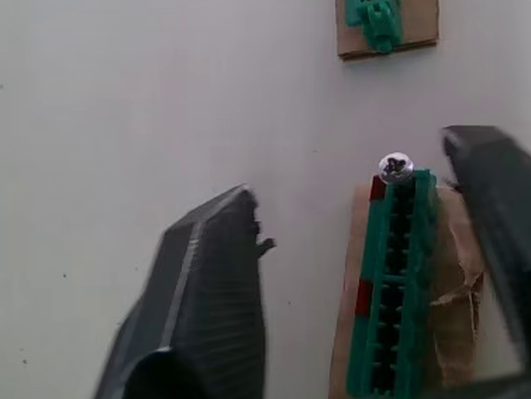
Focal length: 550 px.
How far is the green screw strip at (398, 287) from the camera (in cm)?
10.8
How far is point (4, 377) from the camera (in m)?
0.146
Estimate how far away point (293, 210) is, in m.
0.126
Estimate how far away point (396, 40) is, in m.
0.134
